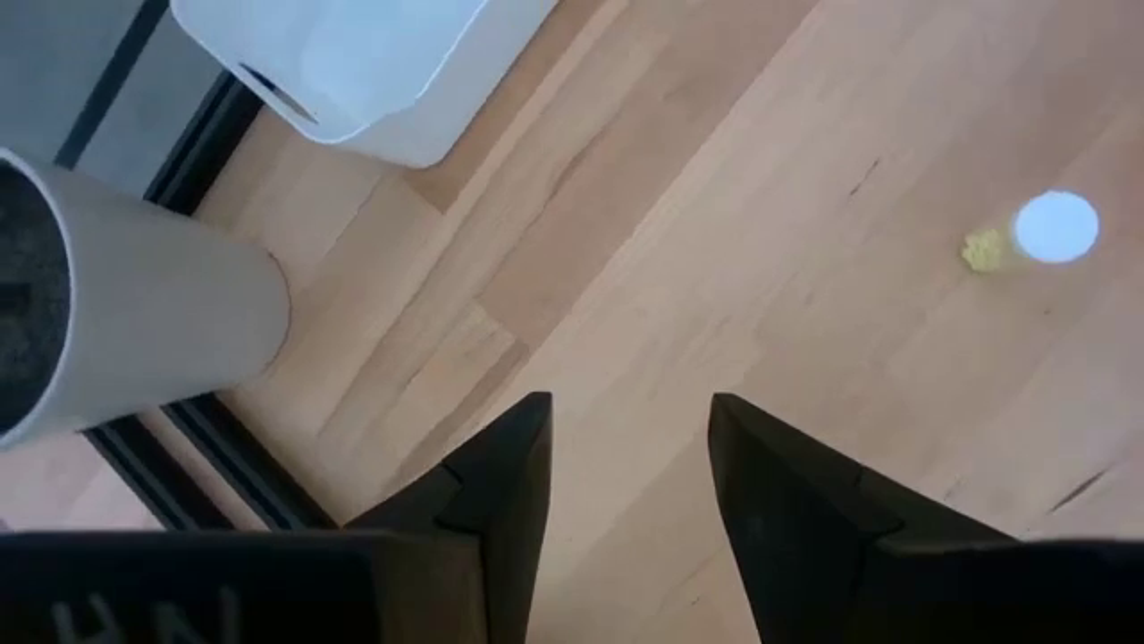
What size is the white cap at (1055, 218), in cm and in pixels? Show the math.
Real size ≈ 2.6 cm
Opposite edges: (1055, 192), (1055, 262)
Size in the image = 262 − 192 = 70 px
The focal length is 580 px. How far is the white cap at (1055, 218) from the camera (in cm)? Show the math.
Depth = focal length × real size / size in the image = 580 × 2.6 / 70 = 21.5 cm
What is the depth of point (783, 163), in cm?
29.5
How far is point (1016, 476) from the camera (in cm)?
27.0
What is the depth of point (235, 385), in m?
0.372
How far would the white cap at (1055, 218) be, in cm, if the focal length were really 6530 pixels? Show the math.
Depth = focal length × real size / size in the image = 6530 × 2.6 / 70 = 242.5 cm
